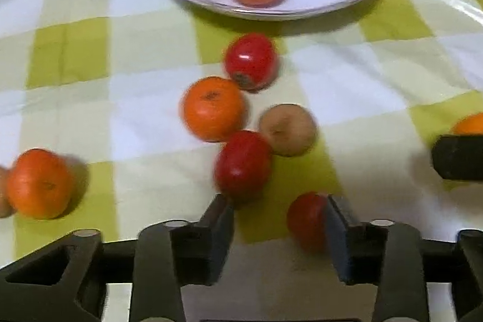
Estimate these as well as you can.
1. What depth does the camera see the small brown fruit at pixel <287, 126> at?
20.4 centimetres
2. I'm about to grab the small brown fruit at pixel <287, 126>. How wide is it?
2.5 centimetres
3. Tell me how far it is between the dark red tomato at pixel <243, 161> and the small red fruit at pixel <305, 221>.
3.9 centimetres
